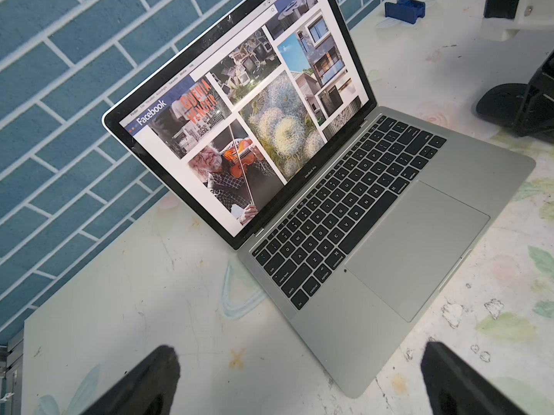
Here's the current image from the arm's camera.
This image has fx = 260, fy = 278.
gap fingertips the flat black mouse near column 498, row 106: 372 mm.
